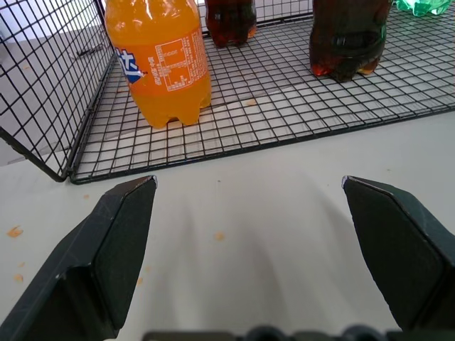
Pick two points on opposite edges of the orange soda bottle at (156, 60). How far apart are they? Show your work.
Physical span ≈ 6.0 cm
Endpoints: (123, 67), (205, 51)
Span in pixels = √((205 - 123)² + (67 - 51)²) = 84 px
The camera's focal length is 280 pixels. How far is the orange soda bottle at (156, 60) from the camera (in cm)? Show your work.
Distance from the camera = focal length × physical span / span in pixels = 280 × 6.0 / 84 = 20.0 cm
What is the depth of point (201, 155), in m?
0.195
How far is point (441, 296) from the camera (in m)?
0.061
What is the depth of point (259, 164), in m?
0.187
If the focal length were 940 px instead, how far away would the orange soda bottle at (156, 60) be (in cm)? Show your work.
Distance from the camera = focal length × physical span / span in pixels = 940 × 6.0 / 84 = 67.1 cm
